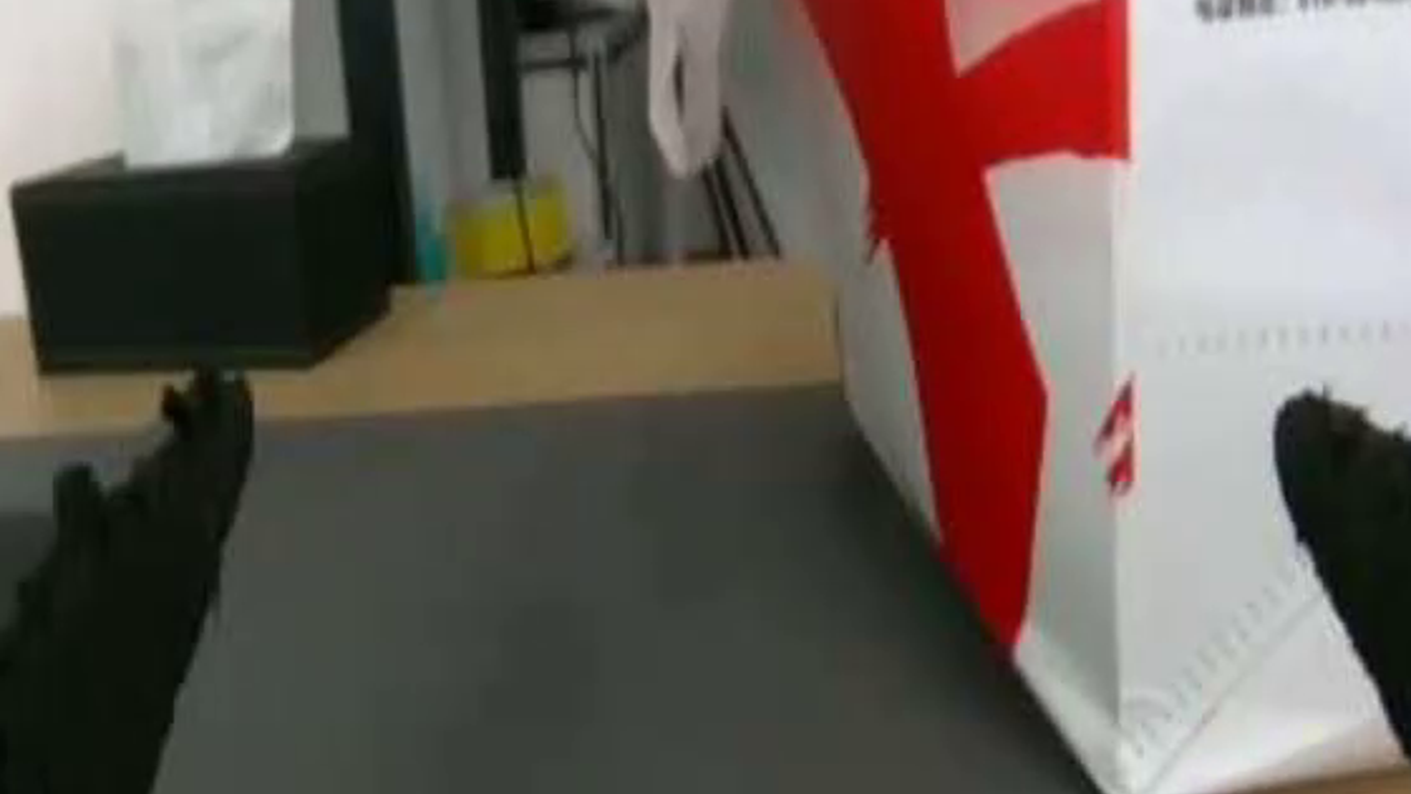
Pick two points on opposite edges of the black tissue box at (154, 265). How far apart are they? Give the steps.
True size ≈ 22.9 cm
Edges: (24, 276), (388, 247)
Size in the image = sqrt((388 - 24)^2 + (276 - 247)^2) = 365 px
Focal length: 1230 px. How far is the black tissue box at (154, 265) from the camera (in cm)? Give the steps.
Depth = focal length * true size / size in the image = 1230 * 22.9 / 365 = 77.2 cm
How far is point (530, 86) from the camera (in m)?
1.959
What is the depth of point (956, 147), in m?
0.332
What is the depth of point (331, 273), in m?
0.779
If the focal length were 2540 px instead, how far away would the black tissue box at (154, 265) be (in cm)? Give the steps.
Depth = focal length * true size / size in the image = 2540 * 22.9 / 365 = 159.4 cm
